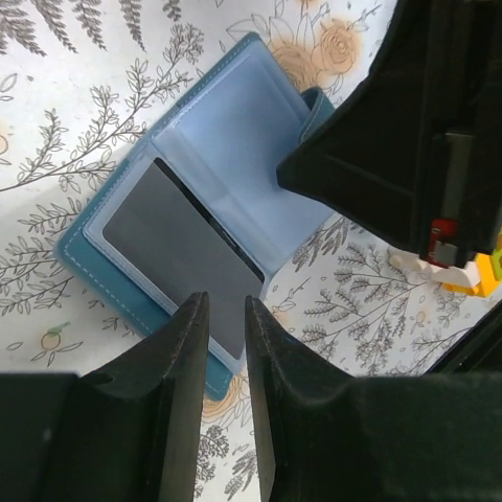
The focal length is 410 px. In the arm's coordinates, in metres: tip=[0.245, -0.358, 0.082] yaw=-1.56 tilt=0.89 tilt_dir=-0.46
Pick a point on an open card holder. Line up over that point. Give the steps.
Open card holder: at (218, 157)
Where the gripper would land: (182, 285)
Error right in the image ~ 0.023 m
Error up in the image ~ 0.059 m
Image right, in the arm's axes = (cos(yaw), sin(yaw)) = (cos(-1.56), sin(-1.56)) = (0.011, -1.000)
Image up, in the arm's axes = (-sin(yaw), cos(yaw)) = (1.000, 0.011)
Move = error right * image right + error up * image up = 0.023 * (0.011, -1.000) + 0.059 * (1.000, 0.011) = (0.059, -0.022) m
New position = tip + move = (0.245, -0.358) + (0.059, -0.022) = (0.304, -0.380) m
Distance to move = sqrt(0.059**2 + (-0.022)**2) = 0.063 m
Lined up to begin with (within 0.02 m)? 0.063 >= 0.02, so no
